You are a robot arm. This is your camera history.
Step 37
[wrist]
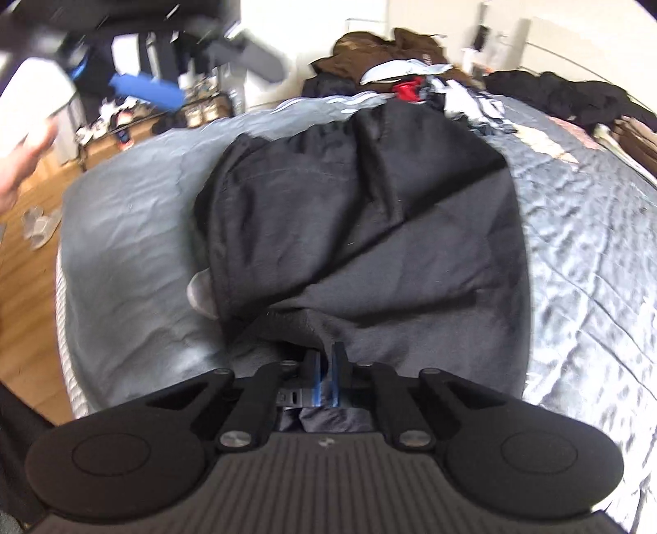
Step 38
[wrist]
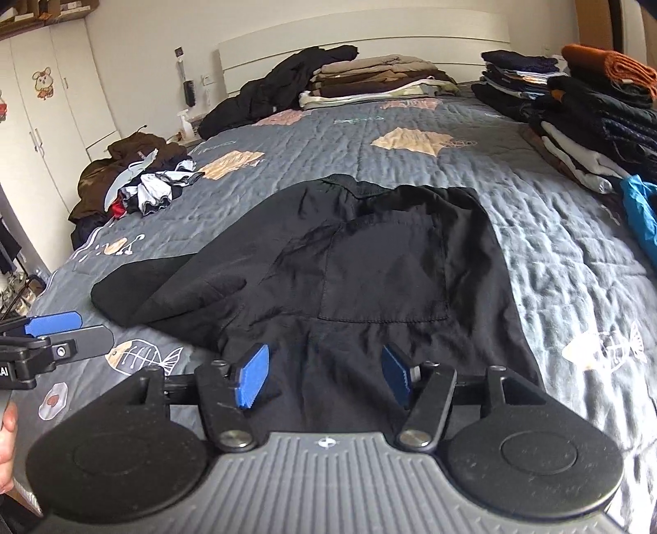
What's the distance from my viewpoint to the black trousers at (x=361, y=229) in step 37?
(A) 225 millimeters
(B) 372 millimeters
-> A
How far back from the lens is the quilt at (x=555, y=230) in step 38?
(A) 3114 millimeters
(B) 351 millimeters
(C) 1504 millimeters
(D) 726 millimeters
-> B
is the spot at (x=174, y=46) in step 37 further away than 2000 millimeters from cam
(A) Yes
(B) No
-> B
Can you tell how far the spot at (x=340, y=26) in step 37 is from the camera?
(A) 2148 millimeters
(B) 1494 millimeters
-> B
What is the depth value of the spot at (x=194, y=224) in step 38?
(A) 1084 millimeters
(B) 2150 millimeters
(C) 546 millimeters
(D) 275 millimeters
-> C
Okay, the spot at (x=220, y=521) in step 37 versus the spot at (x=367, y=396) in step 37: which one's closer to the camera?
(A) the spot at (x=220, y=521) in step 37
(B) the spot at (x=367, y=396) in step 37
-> A
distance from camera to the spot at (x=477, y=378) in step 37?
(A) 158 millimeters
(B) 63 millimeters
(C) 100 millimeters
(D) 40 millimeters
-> A
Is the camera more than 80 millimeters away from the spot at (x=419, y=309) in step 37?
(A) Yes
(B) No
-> A
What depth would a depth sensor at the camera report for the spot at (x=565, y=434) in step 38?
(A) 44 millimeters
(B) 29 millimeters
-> A
